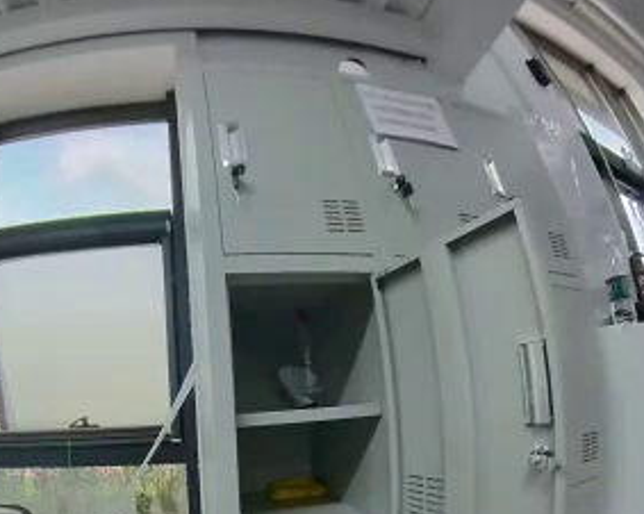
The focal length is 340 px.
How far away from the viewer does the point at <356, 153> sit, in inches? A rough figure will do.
27
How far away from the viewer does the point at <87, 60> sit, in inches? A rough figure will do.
47
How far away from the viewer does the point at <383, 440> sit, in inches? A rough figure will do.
21
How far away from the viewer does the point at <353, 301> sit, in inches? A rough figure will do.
27
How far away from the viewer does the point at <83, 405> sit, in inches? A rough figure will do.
38
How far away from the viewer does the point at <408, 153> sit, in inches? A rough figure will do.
30
